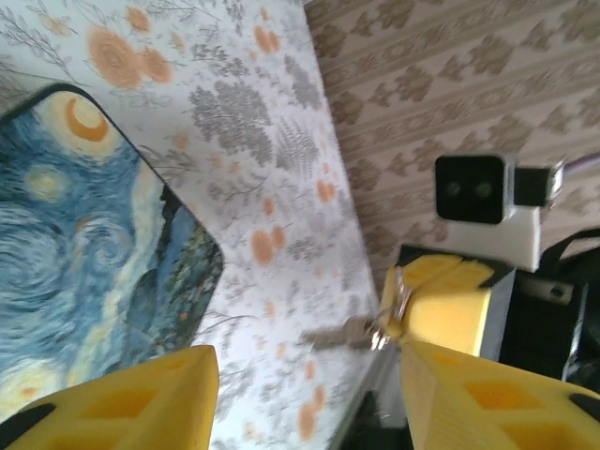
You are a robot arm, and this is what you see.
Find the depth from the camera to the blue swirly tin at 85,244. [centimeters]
Roughly 15.1 centimeters from the viewpoint.

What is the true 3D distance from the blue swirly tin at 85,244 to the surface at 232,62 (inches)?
Around 13.5 inches, point to point.

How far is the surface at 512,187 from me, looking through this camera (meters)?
The camera is 0.203 meters from the surface at 512,187.

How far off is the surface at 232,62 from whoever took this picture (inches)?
Roughly 16.9 inches.

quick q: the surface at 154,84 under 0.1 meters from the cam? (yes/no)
No

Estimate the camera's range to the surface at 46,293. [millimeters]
Estimated at 134 millimeters.

